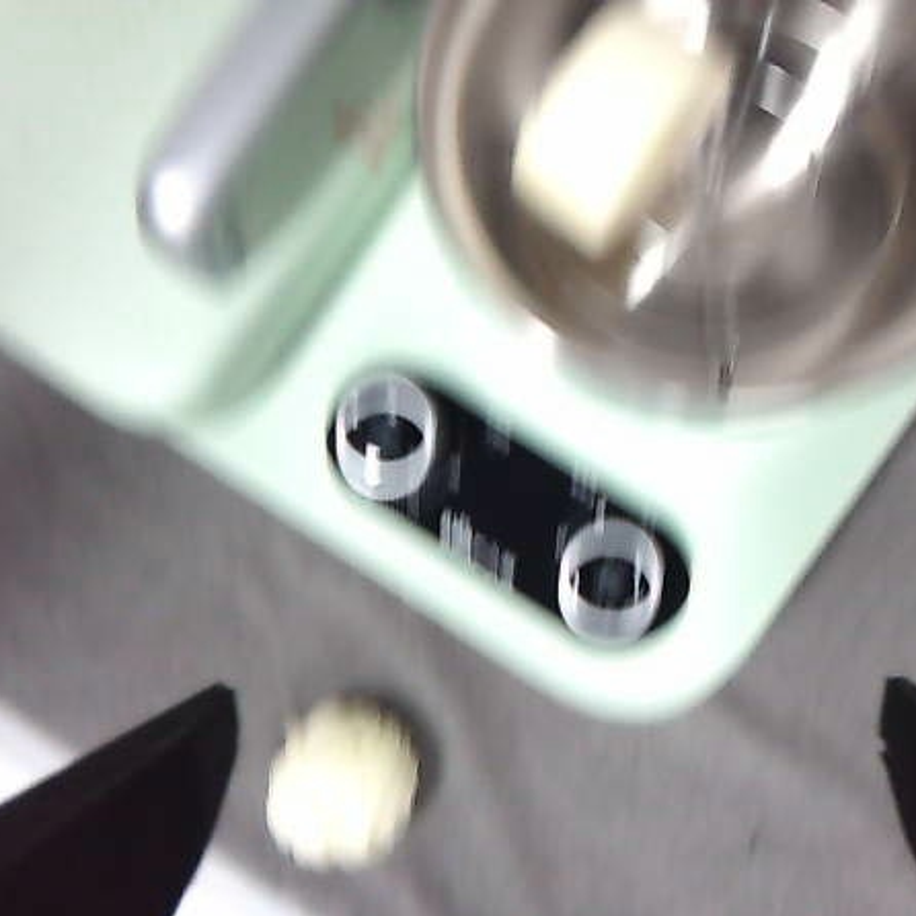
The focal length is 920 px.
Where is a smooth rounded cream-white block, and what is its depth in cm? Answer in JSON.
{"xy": [627, 103], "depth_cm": 23.5}
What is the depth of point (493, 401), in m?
0.308
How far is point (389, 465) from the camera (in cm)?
29.3
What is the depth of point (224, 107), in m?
0.247
